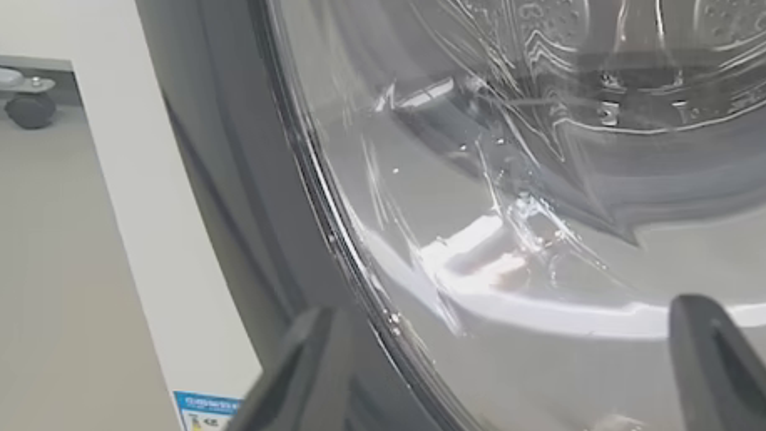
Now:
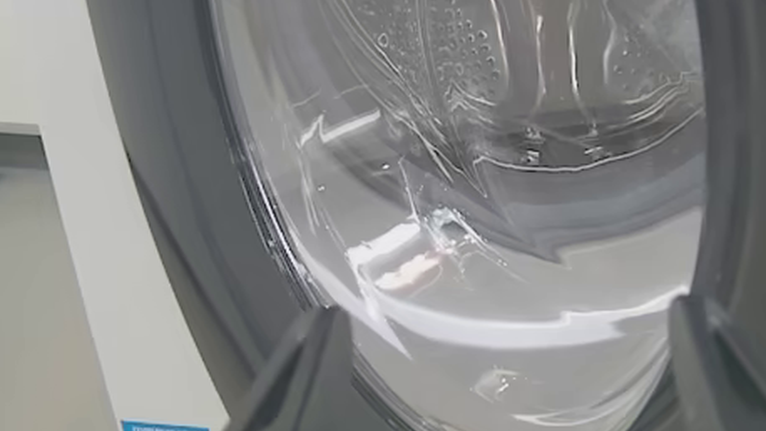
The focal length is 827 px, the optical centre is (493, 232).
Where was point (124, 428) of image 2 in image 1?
[177, 398]
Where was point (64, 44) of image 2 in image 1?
out of view
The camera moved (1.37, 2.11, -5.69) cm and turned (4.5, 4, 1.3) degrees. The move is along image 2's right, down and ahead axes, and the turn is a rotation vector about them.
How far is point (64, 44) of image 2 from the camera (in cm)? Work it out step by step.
Same point in image 1: out of view, so can't triangulate
Depth by eye ≈ 46.3 cm
